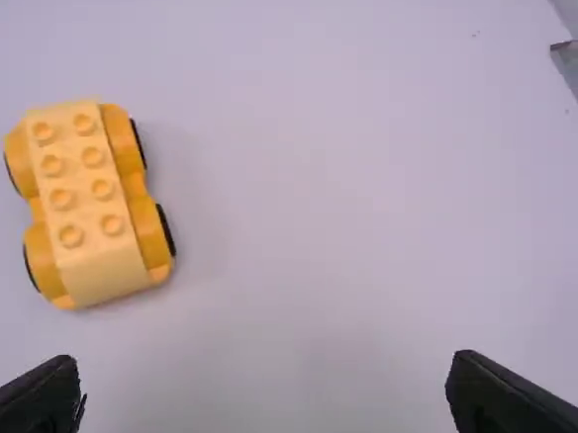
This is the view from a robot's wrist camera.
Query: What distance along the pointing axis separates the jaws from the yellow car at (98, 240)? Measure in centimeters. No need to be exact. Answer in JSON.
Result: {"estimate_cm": 7}
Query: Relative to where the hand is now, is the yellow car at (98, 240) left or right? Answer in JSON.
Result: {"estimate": "left"}
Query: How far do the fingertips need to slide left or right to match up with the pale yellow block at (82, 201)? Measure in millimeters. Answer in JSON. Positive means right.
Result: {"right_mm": -76}
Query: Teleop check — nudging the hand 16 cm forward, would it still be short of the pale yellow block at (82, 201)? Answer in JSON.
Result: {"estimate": false}
